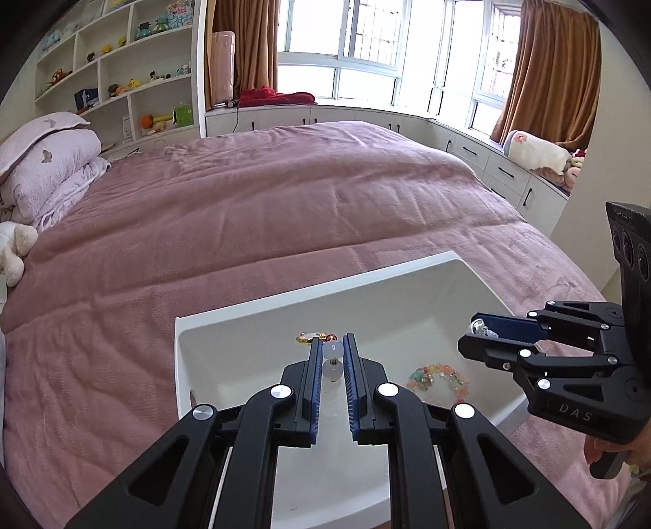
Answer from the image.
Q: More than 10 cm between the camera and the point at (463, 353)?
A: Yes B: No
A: A
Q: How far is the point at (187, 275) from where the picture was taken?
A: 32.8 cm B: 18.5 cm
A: A
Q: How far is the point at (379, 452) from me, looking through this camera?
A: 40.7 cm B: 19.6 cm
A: B
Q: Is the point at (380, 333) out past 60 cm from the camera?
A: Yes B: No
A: B
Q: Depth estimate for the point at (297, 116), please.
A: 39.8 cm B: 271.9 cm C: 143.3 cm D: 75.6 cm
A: C
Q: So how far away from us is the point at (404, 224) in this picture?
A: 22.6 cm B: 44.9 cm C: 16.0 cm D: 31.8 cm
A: B
